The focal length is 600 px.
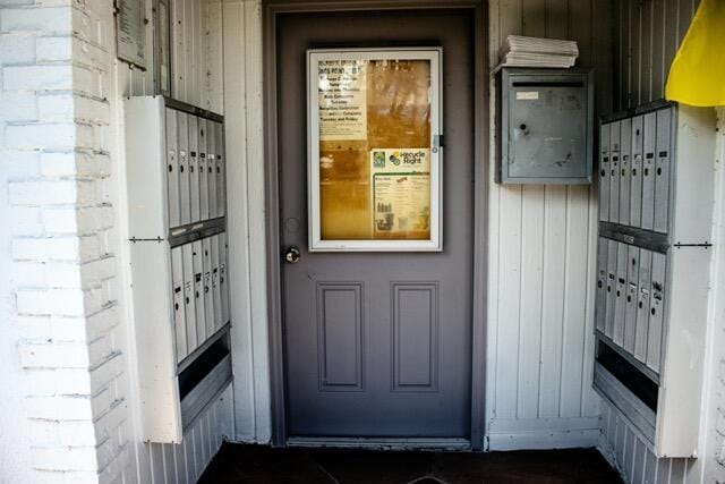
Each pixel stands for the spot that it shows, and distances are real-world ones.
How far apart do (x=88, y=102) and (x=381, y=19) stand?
1.69 metres

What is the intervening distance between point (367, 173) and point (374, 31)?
0.76 meters

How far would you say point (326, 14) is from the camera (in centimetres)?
318

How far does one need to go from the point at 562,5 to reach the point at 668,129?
4.01ft

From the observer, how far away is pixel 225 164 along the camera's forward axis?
318cm

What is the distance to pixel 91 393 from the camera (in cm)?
204

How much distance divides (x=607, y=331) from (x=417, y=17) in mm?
1845

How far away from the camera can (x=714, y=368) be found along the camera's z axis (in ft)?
7.25

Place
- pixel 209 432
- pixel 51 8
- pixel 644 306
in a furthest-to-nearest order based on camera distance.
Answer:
pixel 209 432 > pixel 644 306 > pixel 51 8

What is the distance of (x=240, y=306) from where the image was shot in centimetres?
326

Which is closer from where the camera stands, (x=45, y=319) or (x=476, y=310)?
(x=45, y=319)

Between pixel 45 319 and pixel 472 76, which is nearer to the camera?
pixel 45 319

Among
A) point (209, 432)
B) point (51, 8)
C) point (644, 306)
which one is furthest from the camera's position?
point (209, 432)

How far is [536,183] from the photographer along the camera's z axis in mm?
2904

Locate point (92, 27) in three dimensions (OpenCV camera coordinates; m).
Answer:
(-0.92, -0.73, 2.06)

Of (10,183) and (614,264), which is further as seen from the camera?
(614,264)

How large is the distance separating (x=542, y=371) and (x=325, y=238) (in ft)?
4.48

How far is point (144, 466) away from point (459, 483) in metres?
1.50

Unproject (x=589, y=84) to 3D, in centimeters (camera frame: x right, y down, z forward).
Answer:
(108, -75, 286)

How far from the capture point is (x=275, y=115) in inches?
125

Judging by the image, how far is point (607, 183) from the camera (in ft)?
9.02

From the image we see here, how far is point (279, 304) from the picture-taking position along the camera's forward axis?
3266mm

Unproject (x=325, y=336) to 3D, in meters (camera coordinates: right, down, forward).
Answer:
(-0.20, 0.52, 3.34)
